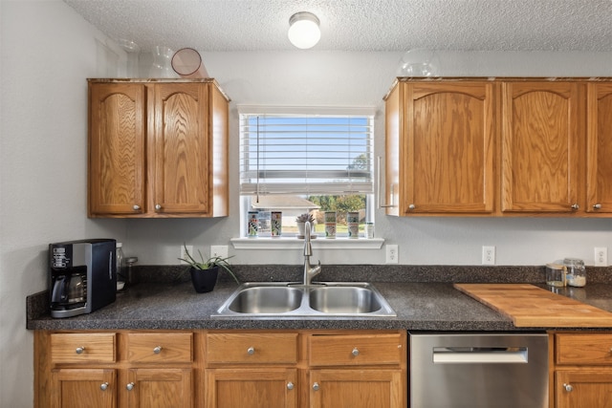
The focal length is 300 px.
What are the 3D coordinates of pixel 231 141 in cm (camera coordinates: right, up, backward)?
(-50, 42, -206)

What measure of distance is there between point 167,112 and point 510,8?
6.34 ft

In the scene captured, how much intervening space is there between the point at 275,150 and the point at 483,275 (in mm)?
1607

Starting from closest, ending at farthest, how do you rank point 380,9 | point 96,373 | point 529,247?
1. point 96,373
2. point 380,9
3. point 529,247

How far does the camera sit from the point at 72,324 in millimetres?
1347

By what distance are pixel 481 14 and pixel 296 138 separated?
1.25 meters

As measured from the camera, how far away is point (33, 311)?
137cm

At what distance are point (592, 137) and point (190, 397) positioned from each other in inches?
95.8

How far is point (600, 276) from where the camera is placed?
197cm

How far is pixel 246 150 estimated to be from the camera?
6.84 ft

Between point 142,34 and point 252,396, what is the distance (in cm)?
212

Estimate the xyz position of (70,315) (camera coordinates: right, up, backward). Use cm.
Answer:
(-107, -51, -138)

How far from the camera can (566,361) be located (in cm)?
133

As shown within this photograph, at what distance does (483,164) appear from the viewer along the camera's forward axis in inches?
66.1

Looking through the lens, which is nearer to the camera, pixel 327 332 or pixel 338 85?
pixel 327 332

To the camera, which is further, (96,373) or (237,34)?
(237,34)

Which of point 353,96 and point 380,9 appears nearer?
point 380,9

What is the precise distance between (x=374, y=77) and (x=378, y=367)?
5.68 ft

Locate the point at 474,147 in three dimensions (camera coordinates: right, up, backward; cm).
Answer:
(93, 31, -168)

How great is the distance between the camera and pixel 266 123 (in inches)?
82.2

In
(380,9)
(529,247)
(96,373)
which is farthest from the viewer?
(529,247)

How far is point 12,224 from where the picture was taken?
1.30 meters

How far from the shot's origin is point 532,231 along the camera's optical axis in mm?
2020
